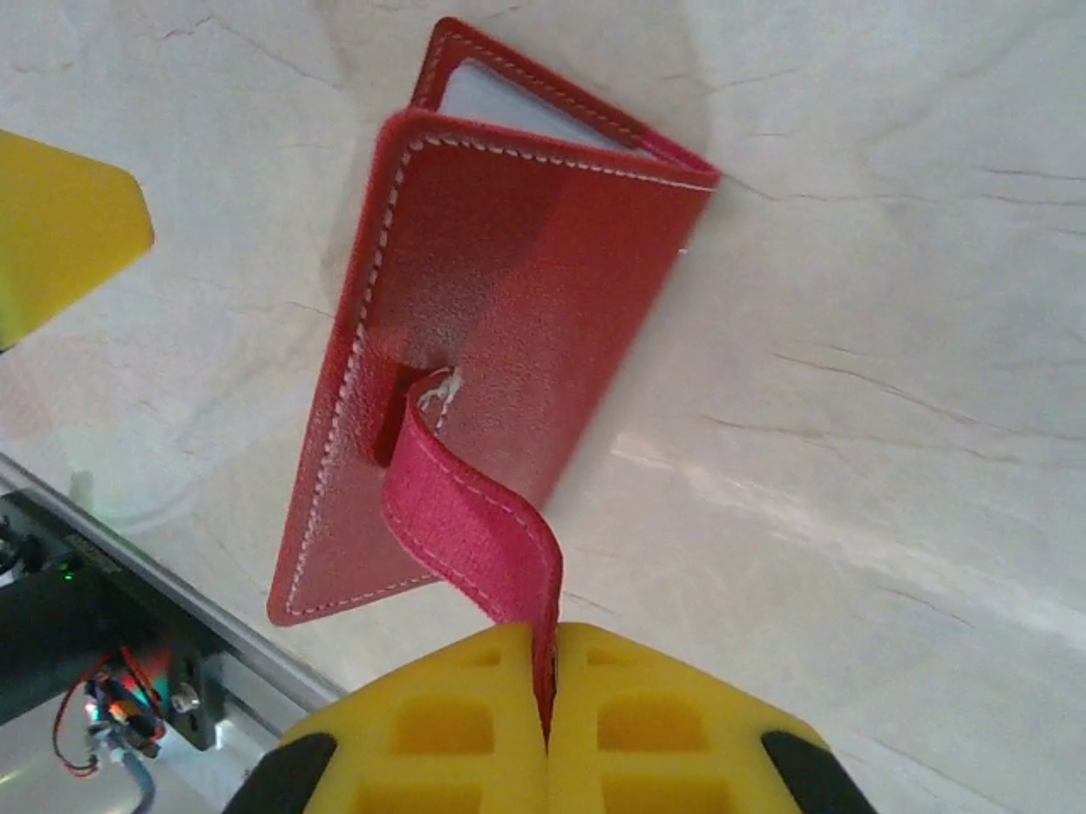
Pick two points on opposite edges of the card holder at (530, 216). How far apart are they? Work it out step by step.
Physical size: about 12.9 cm
Opposite edges: (296, 623), (583, 92)
Size in the image = sqrt((583 - 296)^2 + (623 - 92)^2) = 604 px
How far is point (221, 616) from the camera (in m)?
0.305
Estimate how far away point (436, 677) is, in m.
0.074
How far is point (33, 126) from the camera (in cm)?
28.2
